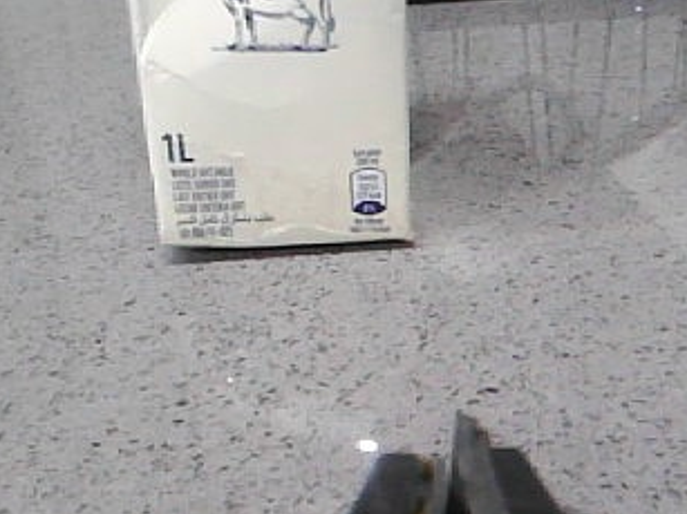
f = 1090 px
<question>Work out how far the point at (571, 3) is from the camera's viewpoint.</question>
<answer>0.569 meters</answer>
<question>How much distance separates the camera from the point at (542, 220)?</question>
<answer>0.336 meters</answer>
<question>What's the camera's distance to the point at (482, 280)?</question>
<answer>0.304 meters</answer>
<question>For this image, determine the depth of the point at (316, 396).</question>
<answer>0.259 meters</answer>
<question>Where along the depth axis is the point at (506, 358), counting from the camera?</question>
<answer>0.267 meters</answer>
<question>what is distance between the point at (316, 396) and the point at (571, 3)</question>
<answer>0.373 meters</answer>
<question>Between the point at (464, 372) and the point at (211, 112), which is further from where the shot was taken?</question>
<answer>the point at (211, 112)</answer>
